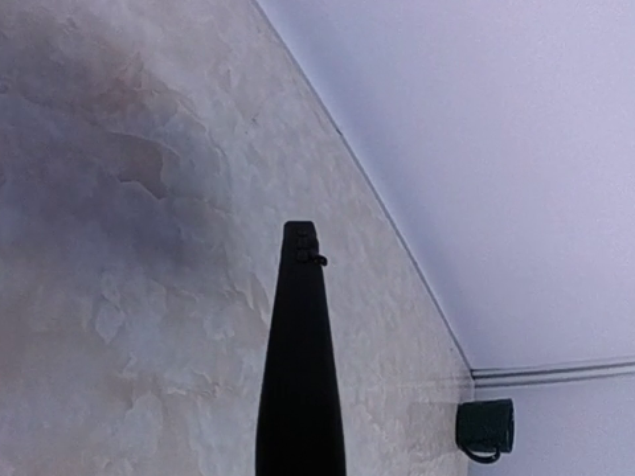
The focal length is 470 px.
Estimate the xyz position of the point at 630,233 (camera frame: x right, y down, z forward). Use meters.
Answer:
(0.391, -0.012, 0.495)

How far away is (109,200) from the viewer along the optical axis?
197 mm

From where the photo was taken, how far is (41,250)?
0.162 meters

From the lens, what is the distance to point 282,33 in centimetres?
38.9

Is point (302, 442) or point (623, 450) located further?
point (623, 450)

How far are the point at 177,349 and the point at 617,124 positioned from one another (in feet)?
1.430

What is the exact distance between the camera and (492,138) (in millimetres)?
441

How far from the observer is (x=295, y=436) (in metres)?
0.064

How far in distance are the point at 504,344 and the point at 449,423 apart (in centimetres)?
21.0

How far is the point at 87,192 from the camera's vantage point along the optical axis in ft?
0.613

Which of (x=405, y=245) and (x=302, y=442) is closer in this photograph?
(x=302, y=442)

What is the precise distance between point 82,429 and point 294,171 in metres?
0.238

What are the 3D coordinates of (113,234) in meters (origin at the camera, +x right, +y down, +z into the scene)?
(-0.091, -0.002, 0.196)

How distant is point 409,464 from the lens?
18.78 inches

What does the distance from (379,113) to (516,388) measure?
0.684 m

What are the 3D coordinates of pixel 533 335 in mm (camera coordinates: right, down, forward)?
(372, 161, 732)

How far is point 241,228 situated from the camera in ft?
0.919

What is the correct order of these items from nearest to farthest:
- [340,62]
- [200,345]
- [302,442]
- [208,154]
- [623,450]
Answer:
[302,442] < [200,345] < [208,154] < [340,62] < [623,450]

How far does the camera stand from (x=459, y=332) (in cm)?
77.1

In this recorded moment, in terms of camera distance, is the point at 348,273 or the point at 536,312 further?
the point at 536,312

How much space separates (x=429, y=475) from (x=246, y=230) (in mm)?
440

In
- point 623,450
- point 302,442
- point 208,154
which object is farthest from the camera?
point 623,450

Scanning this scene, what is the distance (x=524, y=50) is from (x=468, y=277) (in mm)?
351
